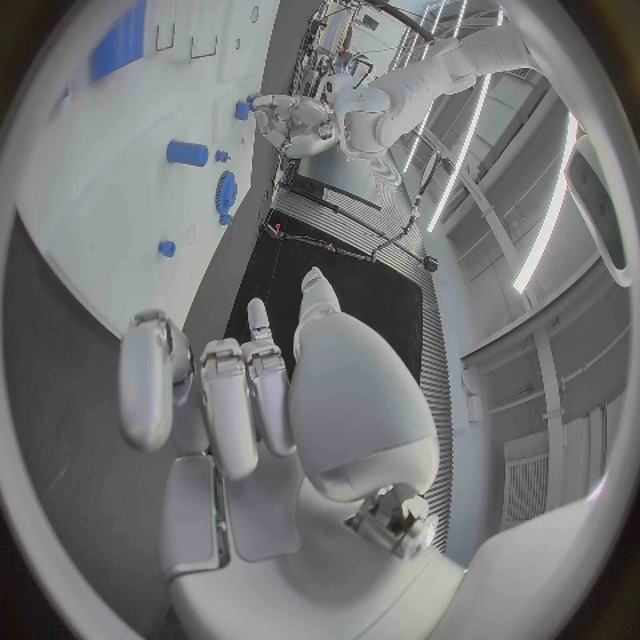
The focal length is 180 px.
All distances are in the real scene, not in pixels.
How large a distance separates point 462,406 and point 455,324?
0.790 metres

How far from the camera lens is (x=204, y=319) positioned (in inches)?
13.64

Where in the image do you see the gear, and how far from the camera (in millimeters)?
[223, 194], 243 millimeters

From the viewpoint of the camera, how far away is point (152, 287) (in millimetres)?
143

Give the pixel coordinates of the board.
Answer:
(80, 148)

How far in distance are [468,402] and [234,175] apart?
2447mm

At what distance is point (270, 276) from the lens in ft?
3.222

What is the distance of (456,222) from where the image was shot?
248.5cm

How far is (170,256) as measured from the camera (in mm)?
141

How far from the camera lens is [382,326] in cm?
110.6

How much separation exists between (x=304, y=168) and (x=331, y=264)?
1.778 ft

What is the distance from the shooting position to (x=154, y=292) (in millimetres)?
148

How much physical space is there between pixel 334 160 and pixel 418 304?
103.6 centimetres

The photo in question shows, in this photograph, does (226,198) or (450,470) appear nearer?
(226,198)

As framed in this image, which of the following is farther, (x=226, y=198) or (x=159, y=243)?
(x=226, y=198)

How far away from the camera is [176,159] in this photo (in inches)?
4.19

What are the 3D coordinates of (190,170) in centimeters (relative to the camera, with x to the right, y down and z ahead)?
(-14.1, -13.5, 14.9)

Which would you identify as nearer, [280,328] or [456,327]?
[280,328]

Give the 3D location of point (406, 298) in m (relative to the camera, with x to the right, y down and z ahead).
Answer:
(0.687, -0.125, 1.247)
